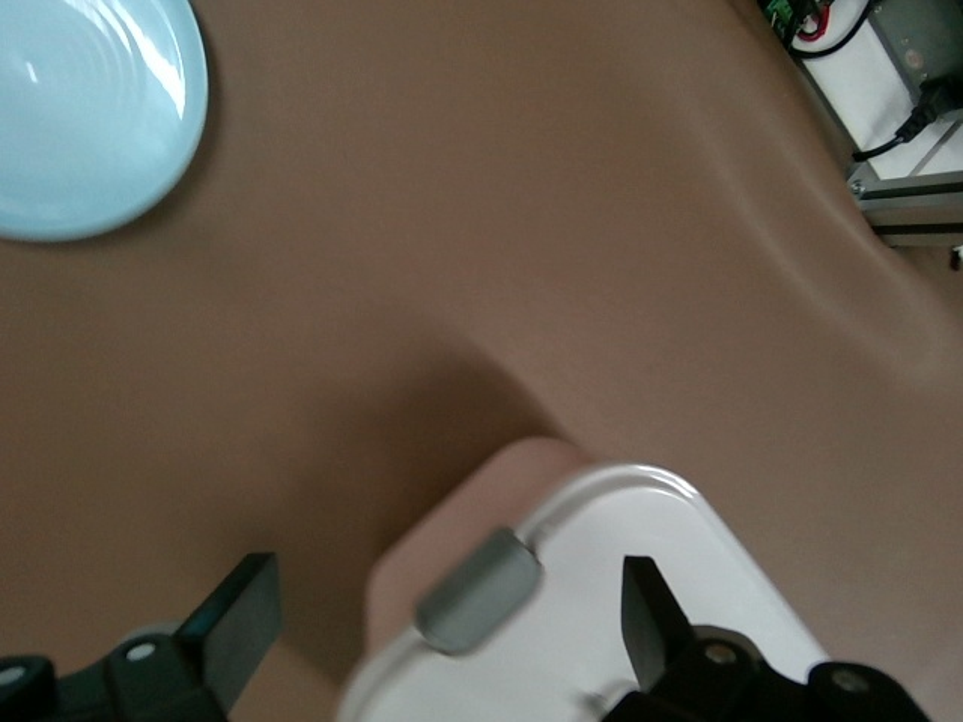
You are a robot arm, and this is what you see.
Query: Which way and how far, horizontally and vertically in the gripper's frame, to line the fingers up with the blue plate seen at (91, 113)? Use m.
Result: left: 0.214 m, then up: 0.191 m
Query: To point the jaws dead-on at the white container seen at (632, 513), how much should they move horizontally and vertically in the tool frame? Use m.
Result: right: 0.086 m, then down: 0.025 m
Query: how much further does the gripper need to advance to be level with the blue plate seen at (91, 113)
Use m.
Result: 0.181 m
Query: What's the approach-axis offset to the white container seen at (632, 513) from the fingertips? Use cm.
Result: 13.5 cm
